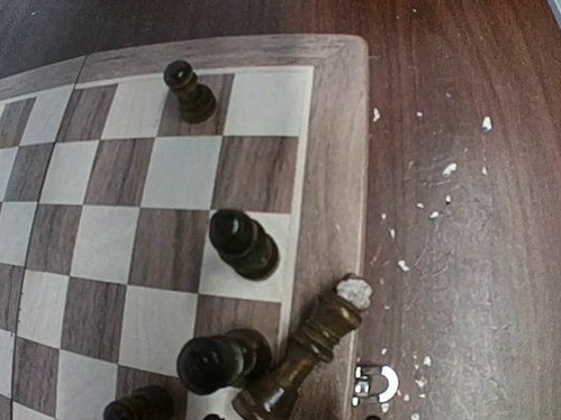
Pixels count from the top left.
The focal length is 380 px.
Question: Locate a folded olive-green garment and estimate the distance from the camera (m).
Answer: can't see any folded olive-green garment

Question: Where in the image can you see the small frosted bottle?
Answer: not in frame

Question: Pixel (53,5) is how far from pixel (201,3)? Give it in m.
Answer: roughly 0.151 m

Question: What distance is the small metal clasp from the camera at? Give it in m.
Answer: roughly 0.131 m

